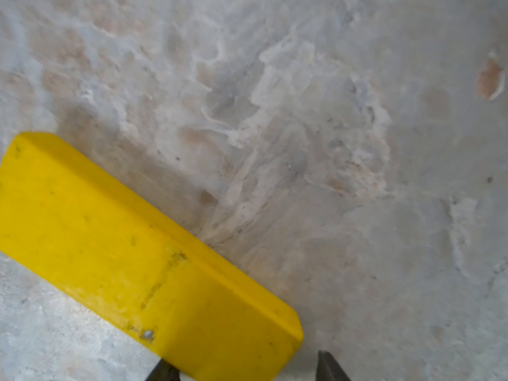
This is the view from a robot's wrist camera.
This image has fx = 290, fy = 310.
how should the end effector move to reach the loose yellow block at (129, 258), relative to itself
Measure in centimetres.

left by 3.0 centimetres / up by 4.2 centimetres / back by 0.1 centimetres

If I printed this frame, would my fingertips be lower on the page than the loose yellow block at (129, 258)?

yes

